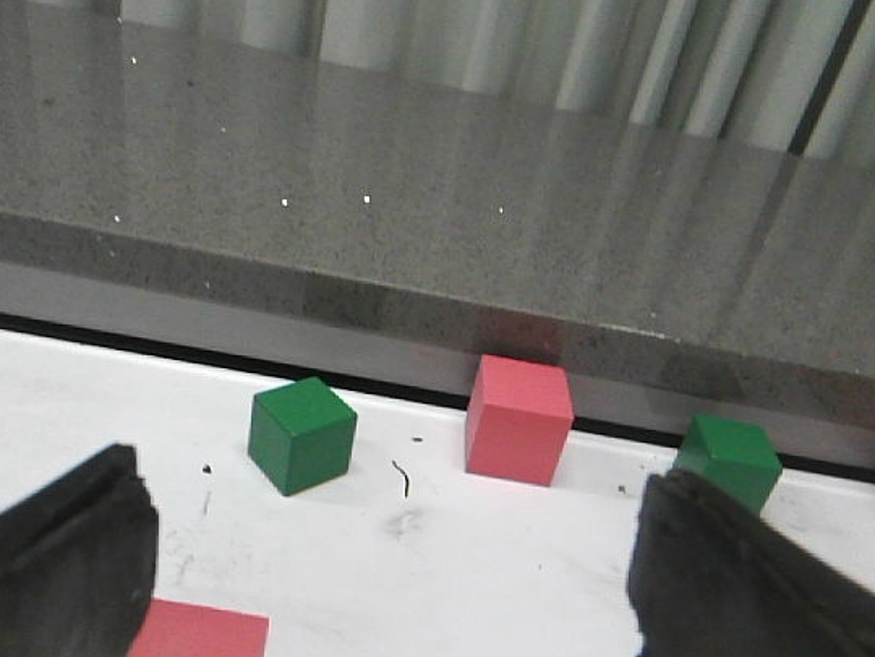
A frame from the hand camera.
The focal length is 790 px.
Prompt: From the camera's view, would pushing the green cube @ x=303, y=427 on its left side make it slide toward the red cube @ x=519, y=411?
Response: yes

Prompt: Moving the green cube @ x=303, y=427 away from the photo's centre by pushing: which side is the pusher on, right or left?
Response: right

